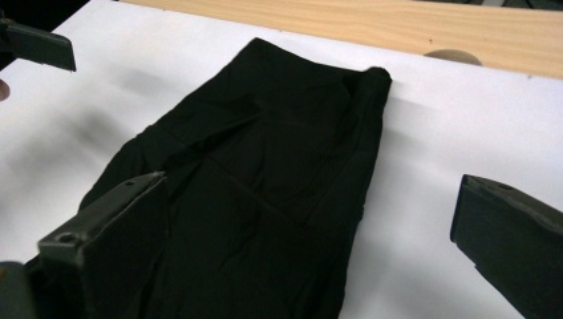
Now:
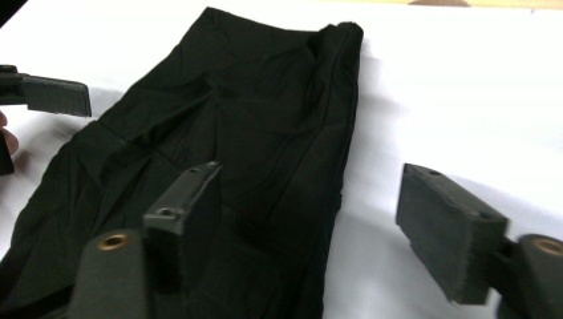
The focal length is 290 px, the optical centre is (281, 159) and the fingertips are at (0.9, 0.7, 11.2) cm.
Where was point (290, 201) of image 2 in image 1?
[325, 207]
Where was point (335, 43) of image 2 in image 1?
[369, 86]
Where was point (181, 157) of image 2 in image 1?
[230, 164]
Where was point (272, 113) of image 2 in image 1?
[312, 136]
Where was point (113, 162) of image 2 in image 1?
[171, 161]
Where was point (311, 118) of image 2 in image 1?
[344, 144]
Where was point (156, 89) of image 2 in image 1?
[207, 103]
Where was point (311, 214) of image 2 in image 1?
[341, 220]
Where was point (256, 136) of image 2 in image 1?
[298, 153]
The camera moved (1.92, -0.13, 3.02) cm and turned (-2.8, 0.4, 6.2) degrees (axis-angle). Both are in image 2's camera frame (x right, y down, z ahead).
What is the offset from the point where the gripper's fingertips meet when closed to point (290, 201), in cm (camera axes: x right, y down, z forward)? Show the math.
Match in image 1: (325, 207)
Lens distortion: small
Without the rotation = (325, 207) rotated by (2.8, -0.4, -6.2) degrees = (327, 188)
Shift in x = 327 - 290 = 37 px
Pixels from centre = 327 - 281 = 46 px
Depth = (focal length × move right - pixels from centre × move ahead) / shift = (290 × 1.92 - 46 × 3.02) / 37 = (556.8 - 138.92) / 37 = 417.88 / 37 = 11.3 cm
Right of the camera = (x - centre x) × depth / focal length = (290 - 281) × 11.3 / 290 = 0.4 cm
Down from the camera = (y - centre y) × depth / focal length = (201 - 159) × 11.3 / 290 = 1.6 cm
Offset = (right, down, depth) - fingertips = (0.4, 1.6, 11.3) - (0.9, 0.7, 11.2) = (-0.5, 0.9, 0.1) cm
Would closing now pinch that exact spot? yes
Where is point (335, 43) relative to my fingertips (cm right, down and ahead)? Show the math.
Match in image 1: (369, 86)
Lens distortion: small
Without the rotation = (369, 86) rotated by (2.8, -0.4, -6.2) degrees = (359, 62)
Shift in x = 359 - 335 = 24 px
Pixels from centre = 359 - 281 = 78 px
Depth = (focal length × move right - pixels from centre × move ahead) / shift = (290 × 1.92 - 78 × 3.02) / 24 = (556.8 - 235.56) / 24 = 321.24 / 24 = 13.4 cm
Right of the camera = (x - centre x) × depth / focal length = (335 - 281) × 13.4 / 290 = 2.5 cm
Down from the camera = (y - centre y) × depth / focal length = (43 - 159) × 13.4 / 290 = -5.4 cm
Offset = (right, down, depth) - fingertips = (2.5, -5.4, 13.4) - (0.9, 0.7, 11.2) = (1.6, -6.1, 2.2) cm
Would closing now pinch that exact spot? no
